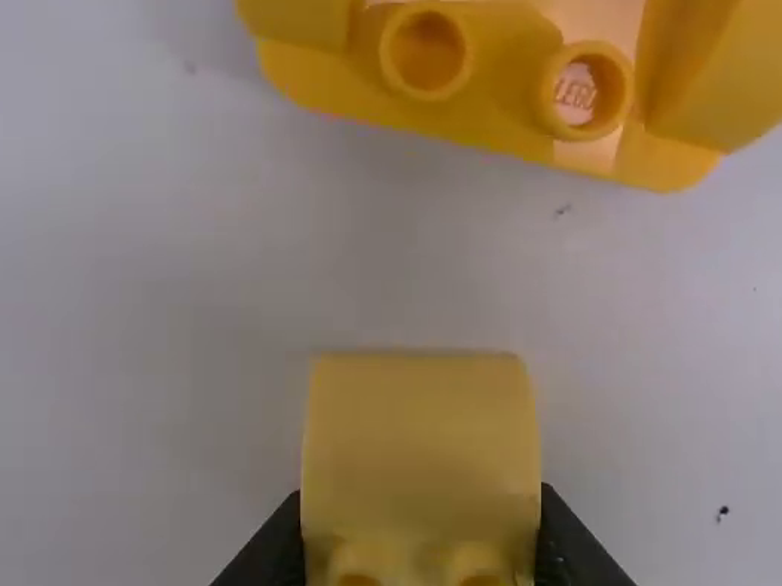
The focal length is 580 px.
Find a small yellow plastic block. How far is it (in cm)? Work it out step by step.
Position in the image: (422, 451)
Edges: (302, 506), (538, 506)
Size in the image = 538 - 302 = 236 px
Actual size: about 3.1 cm
Distance = focal length * actual size / size in the image = 580 * 3.1 / 236 = 7.6 cm
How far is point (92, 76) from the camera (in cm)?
7.9
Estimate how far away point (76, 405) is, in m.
0.094
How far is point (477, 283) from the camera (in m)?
0.088
